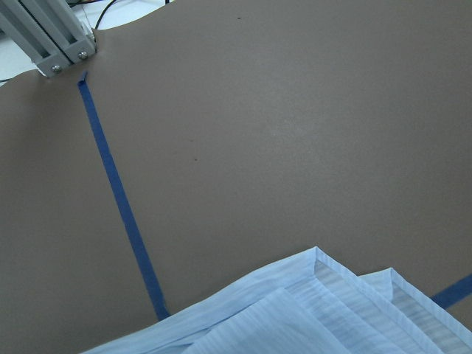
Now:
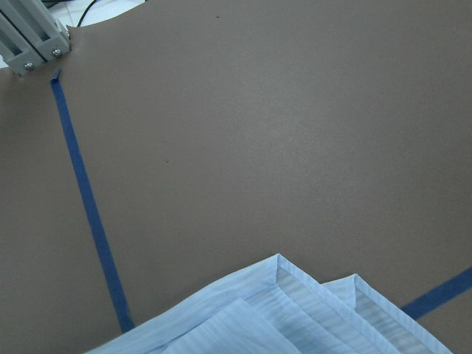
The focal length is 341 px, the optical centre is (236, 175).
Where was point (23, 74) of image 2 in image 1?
[50, 77]
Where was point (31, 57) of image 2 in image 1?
[58, 60]
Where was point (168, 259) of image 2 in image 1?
[202, 253]
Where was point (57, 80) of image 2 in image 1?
[84, 81]
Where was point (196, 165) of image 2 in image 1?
[225, 163]
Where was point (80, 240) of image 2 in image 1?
[114, 236]
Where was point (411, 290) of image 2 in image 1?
[443, 281]
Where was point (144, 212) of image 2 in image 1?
[176, 208]
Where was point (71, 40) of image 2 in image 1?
[96, 43]
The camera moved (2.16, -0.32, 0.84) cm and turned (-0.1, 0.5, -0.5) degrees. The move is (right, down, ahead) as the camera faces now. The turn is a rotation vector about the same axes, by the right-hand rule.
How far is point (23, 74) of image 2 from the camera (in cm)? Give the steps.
Match in image 1: (50, 77)
Lens distortion: small
Without the rotation = (50, 77) rotated by (0.1, -0.5, 0.5) degrees = (47, 74)
Disparity in x = 47 - 23 = 24 px
Pixels from centre = 47 - 236 = -189 px
Depth = (focal length · move right - pixels from centre · move ahead) / disparity = (341 · 2.16 - (-189) · 0.84) / 24 = (736.56 - (-158.76)) / 24 = 895.32 / 24 = 37.3 cm
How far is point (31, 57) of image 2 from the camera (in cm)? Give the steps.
Match in image 1: (58, 60)
Lens distortion: small
Without the rotation = (58, 60) rotated by (0.1, -0.5, 0.5) degrees = (55, 57)
Disparity in x = 55 - 31 = 24 px
Pixels from centre = 55 - 236 = -181 px
Depth = (focal length · move right - pixels from centre · move ahead) / disparity = (341 · 2.16 - (-181) · 0.84) / 24 = (736.56 - (-152.04)) / 24 = 888.6 / 24 = 37.0 cm
